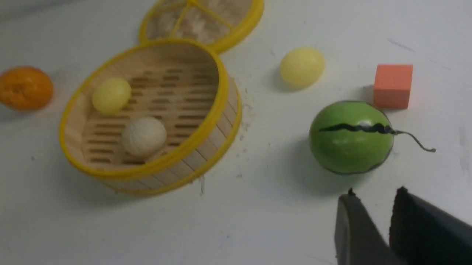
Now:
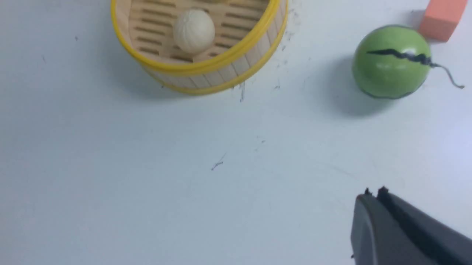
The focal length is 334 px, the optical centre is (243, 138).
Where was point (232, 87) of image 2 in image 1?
[191, 182]
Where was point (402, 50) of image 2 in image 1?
[355, 123]
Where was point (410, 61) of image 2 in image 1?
[367, 132]
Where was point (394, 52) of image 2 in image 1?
[345, 126]
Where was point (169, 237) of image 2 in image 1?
out of view
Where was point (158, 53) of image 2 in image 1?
[109, 161]
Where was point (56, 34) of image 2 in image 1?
[15, 155]
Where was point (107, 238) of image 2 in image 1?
out of view
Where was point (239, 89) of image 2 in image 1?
[198, 183]
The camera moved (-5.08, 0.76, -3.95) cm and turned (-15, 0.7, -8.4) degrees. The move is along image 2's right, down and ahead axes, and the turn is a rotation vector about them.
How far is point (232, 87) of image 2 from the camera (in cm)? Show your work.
Match in image 1: (191, 182)
Lens distortion: small
With the camera's turn undone = (191, 182) rotated by (15, -0.7, 8.4) degrees = (187, 86)
Disparity in x = 187 - 232 = -45 px
Pixels from centre = 187 - 243 = -56 px
Depth = (focal length * move right - pixels from centre * move ahead) / disparity = (334 * (-5.08) - (-56) * (-3.95)) / (-45) = (-1696.72 - 221.2) / (-45) = -1917.92 / (-45) = 42.6 cm
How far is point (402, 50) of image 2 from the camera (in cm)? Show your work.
Match in image 1: (355, 123)
Lens distortion: small
With the camera's turn undone = (355, 123) rotated by (15, -0.7, 8.4) degrees = (363, 50)
Disparity in x = 363 - 402 = -39 px
Pixels from centre = 363 - 243 = 120 px
Depth = (focal length * move right - pixels from centre * move ahead) / disparity = (334 * (-5.08) - 120 * (-3.95)) / (-39) = (-1696.72 - (-474)) / (-39) = -1222.72 / (-39) = 31.4 cm
